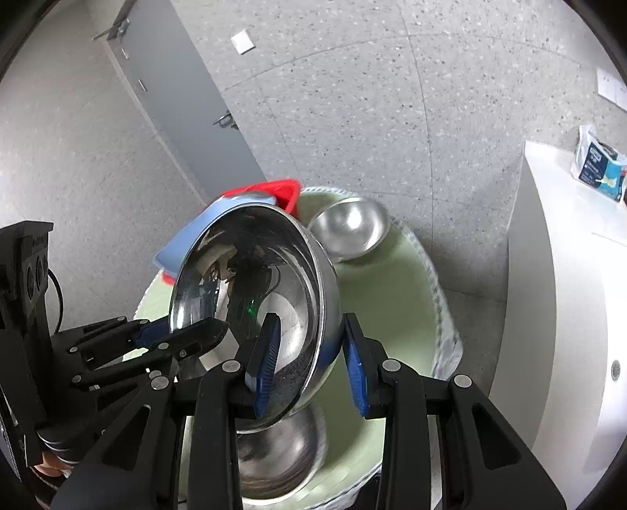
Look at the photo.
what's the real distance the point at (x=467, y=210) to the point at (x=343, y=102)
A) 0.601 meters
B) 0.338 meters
A) 0.601 meters
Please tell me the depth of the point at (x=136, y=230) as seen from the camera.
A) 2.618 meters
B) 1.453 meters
B) 1.453 meters
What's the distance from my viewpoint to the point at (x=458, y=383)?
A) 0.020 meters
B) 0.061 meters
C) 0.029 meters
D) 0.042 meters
B) 0.061 meters
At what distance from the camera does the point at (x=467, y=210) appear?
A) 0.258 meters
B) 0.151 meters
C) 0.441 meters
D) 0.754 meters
D) 0.754 meters
